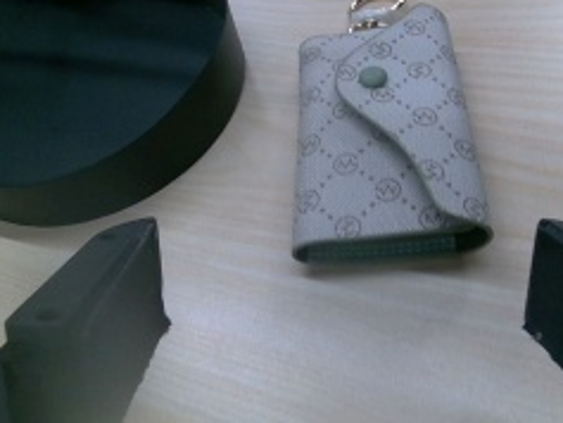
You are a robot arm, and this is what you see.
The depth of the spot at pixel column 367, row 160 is 18 cm.
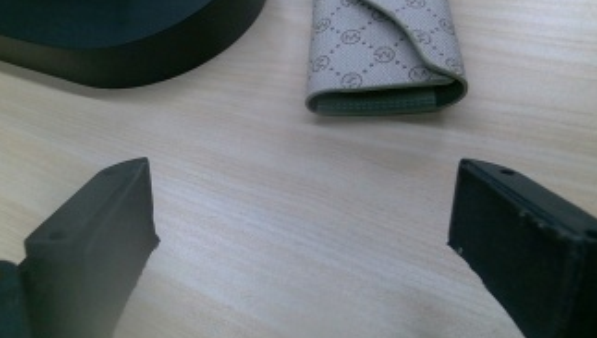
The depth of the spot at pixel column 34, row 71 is 23 cm.
